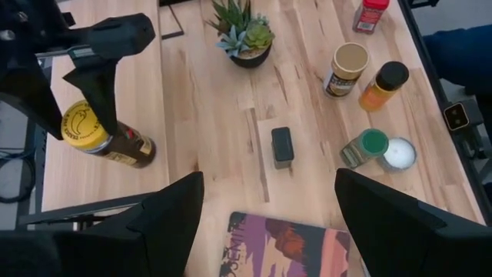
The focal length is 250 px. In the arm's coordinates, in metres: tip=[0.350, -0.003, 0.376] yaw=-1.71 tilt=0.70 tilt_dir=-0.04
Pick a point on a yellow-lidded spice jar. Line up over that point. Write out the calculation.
Yellow-lidded spice jar: at (127, 147)
Spot straight below the gripper: (272, 220)
Error right in the picture ≈ -0.168 m
Error up in the picture ≈ 0.074 m
Picture right, in the arm's axes = (cos(yaw), sin(yaw)) = (cos(-1.71), sin(-1.71)) = (-0.139, -0.990)
Picture up, in the arm's axes = (-sin(yaw), cos(yaw)) = (0.990, -0.139)
Move = error right * picture right + error up * picture up = -0.168 * (-0.139, -0.990) + 0.074 * (0.990, -0.139) = (0.097, 0.156) m
Goal = tip + move = (0.350, -0.003) + (0.097, 0.156) = (0.447, 0.153) m
Length of the move = sqrt(0.097^2 + 0.156^2) = 0.184 m
Lined up to begin with (within 0.02 m)? 0.184 >= 0.02, so no
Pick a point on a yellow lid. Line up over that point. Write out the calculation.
Yellow lid: at (84, 134)
Spot straight below the gripper: (272, 220)
Error right in the picture ≈ -0.176 m
Error up in the picture ≈ 0.067 m
Picture right, in the arm's axes = (cos(yaw), sin(yaw)) = (cos(-1.71), sin(-1.71)) = (-0.139, -0.990)
Picture up, in the arm's axes = (-sin(yaw), cos(yaw)) = (0.990, -0.139)
Move = error right * picture right + error up * picture up = -0.176 * (-0.139, -0.990) + 0.067 * (0.990, -0.139) = (0.091, 0.165) m
Goal = tip + move = (0.350, -0.003) + (0.091, 0.165) = (0.441, 0.162) m
Length of the move = sqrt(0.091^2 + 0.165^2) = 0.188 m
Lined up to begin with (within 0.02 m)? 0.188 >= 0.02, so no
